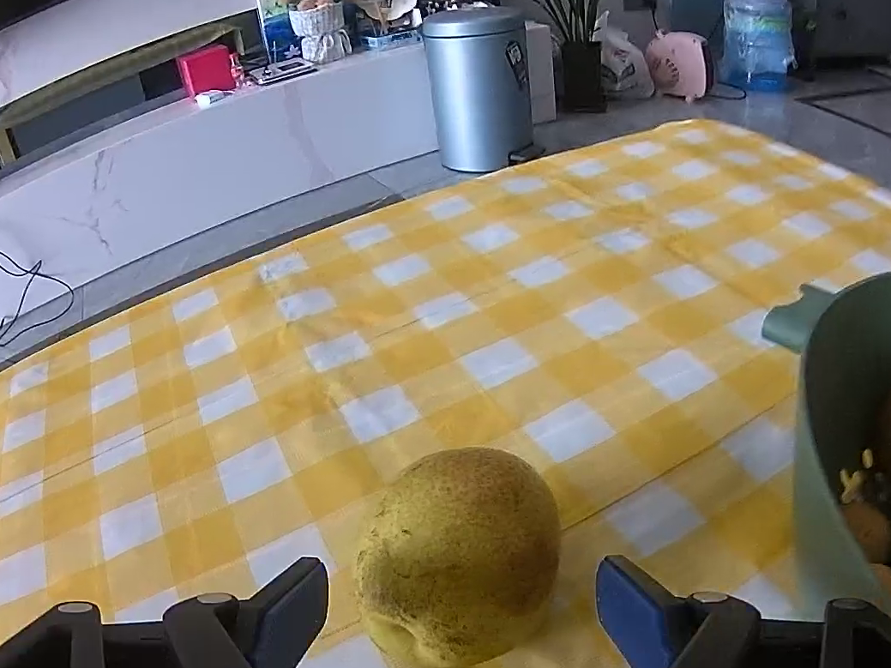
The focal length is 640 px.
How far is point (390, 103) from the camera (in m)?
1.492
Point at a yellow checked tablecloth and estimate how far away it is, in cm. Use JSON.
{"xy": [459, 291], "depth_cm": 35.0}
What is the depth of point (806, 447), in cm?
13.8
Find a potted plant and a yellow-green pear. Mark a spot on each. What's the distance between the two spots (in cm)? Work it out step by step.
Potted plant: pixel (579, 16), depth ≈ 163.4 cm
Yellow-green pear: pixel (456, 554), depth ≈ 15.9 cm
Gap in the image plane ≈ 129.0 cm
Depth gap = 163.4 - 15.9 = 147.5 cm
Total distance = sqrt(gap in the image plane^2 + depth gap^2) = sqrt(129.0^2 + 147.5^2) = 196.0 cm
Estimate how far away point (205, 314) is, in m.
0.369
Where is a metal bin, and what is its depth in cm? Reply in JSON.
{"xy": [480, 89], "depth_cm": 134.7}
